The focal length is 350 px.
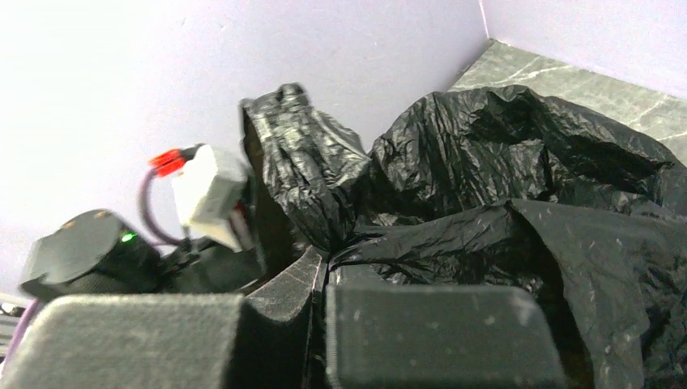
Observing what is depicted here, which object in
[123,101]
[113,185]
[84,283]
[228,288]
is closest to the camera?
[84,283]

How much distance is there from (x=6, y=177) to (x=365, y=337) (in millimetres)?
669

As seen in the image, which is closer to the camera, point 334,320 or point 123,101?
point 334,320

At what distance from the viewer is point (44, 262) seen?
0.224 meters

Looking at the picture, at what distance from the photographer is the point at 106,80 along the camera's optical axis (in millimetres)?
488

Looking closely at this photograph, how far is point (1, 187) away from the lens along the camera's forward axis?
1.617 feet

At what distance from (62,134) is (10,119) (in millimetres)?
54

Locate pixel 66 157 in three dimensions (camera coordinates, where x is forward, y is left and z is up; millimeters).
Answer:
(511, 416, 52)

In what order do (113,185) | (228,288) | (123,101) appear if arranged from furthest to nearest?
(113,185) → (123,101) → (228,288)

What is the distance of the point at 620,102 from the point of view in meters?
0.572

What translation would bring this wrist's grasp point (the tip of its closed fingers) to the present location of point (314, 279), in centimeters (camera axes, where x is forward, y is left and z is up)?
(-6.0, 0.3, -0.3)

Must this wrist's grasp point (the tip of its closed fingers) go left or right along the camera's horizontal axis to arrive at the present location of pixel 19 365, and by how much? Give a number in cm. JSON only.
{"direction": "left", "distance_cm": 2.2}

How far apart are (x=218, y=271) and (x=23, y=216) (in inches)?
17.99

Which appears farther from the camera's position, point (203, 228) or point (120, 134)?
point (120, 134)

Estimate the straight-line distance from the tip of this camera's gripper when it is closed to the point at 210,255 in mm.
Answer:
176

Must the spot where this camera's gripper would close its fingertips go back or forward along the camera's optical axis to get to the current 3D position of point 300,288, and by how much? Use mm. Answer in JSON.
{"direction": "back", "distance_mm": 67}

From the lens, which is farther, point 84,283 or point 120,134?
point 120,134

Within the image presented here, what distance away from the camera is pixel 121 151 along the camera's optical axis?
54.4 cm

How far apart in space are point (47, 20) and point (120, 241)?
38.5 centimetres

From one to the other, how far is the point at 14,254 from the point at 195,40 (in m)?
0.438

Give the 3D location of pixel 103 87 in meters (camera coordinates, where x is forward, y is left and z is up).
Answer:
(0.490, 0.347, 0.149)

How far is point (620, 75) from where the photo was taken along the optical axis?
58.8 centimetres

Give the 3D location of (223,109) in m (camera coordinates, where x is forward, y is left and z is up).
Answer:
(0.586, 0.212, 0.139)

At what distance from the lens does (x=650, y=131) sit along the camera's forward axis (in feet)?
1.734

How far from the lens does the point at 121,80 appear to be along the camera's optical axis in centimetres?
49.6

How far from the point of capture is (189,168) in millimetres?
243
